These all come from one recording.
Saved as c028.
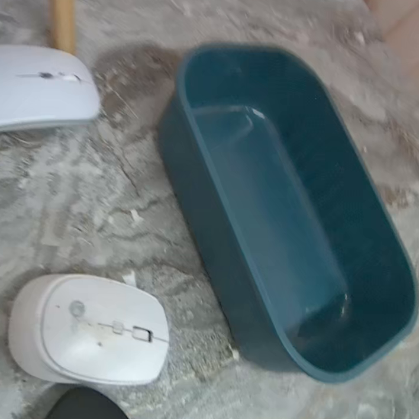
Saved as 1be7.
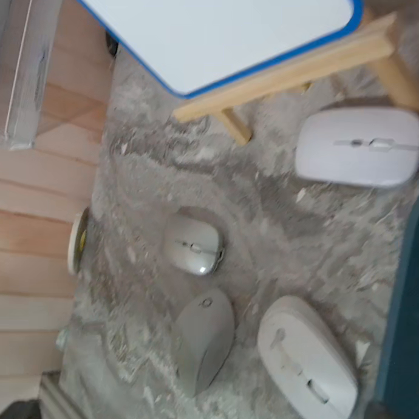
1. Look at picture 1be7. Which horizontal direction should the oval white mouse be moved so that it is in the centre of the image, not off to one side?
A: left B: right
A
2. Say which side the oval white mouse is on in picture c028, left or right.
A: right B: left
B
